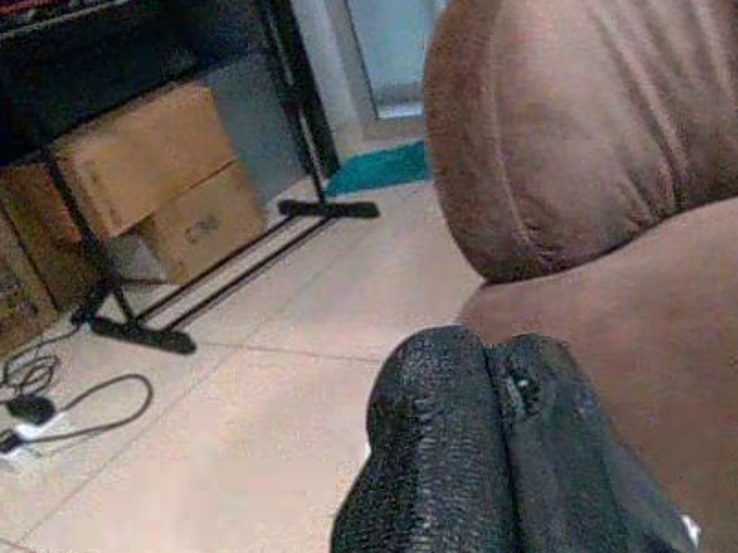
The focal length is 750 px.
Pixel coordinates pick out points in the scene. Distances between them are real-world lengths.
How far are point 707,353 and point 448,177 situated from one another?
0.945 ft

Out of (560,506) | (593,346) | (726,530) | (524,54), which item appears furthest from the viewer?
(524,54)

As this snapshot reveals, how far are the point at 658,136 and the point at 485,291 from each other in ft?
0.744

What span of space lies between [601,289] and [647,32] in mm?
267

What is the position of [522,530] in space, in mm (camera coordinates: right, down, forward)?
(13, 21, 61)

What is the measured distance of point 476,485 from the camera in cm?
6.3

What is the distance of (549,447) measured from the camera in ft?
0.212

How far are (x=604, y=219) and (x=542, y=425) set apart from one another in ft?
2.208

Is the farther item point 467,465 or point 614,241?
point 614,241

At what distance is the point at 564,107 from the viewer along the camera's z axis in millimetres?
669

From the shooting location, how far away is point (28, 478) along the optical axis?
1.341 m

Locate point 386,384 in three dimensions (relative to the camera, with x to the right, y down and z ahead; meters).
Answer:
(0.002, 0.013, 0.086)

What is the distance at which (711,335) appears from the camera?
502 mm

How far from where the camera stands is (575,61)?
67.7cm

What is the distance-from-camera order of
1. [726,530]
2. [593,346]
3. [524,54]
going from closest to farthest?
[726,530] → [593,346] → [524,54]

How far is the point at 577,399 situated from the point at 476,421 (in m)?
0.011

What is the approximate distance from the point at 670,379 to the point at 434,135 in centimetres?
31.6

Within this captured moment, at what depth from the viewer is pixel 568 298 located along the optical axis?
2.060 ft

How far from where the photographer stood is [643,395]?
1.590ft

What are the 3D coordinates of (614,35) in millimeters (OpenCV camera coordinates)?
(230, -225, 694)

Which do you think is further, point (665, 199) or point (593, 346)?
point (665, 199)

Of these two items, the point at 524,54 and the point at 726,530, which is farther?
the point at 524,54

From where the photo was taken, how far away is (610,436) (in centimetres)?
6.8
